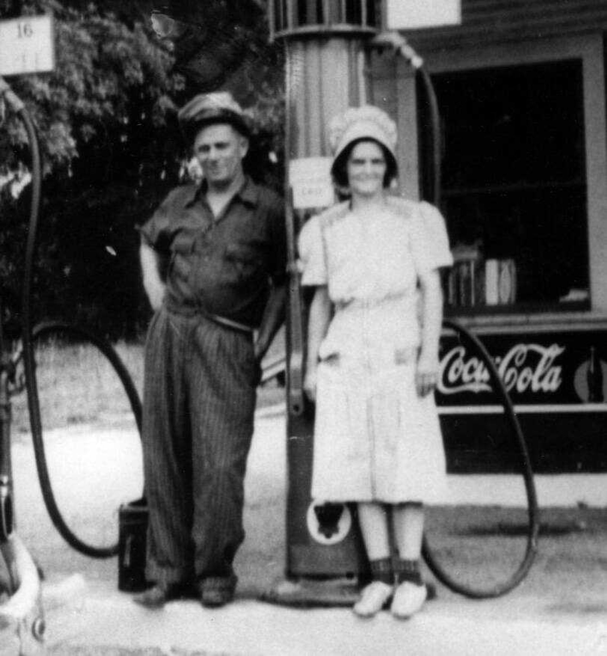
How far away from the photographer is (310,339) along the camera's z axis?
548cm

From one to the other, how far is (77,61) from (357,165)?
9808 mm

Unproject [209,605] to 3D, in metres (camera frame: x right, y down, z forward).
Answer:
(-0.35, 1.05, 5.50)

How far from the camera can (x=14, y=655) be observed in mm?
3787

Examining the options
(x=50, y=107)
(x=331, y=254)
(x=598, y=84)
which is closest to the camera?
(x=331, y=254)

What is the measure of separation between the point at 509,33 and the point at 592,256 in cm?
136

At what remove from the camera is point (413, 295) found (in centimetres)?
533

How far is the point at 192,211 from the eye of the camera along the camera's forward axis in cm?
567

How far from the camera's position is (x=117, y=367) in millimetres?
6395

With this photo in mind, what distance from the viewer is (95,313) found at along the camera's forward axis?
18250 mm

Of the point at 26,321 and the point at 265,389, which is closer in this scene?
the point at 26,321

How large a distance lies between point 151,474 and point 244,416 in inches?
17.0

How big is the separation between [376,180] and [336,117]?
1.05ft

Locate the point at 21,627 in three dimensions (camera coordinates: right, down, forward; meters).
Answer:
(-0.74, 0.78, 3.81)

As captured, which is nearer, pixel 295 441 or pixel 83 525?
pixel 295 441

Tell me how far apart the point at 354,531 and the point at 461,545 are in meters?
1.78

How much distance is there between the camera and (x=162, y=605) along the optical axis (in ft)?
18.4

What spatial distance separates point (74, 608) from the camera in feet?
14.4

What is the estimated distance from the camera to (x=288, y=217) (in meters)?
5.55

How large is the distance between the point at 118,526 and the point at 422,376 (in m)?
1.62

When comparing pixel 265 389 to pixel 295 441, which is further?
pixel 265 389

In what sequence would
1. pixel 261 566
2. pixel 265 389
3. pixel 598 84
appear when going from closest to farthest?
pixel 261 566 < pixel 598 84 < pixel 265 389

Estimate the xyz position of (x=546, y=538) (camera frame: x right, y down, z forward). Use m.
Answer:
(1.22, 1.06, 7.34)
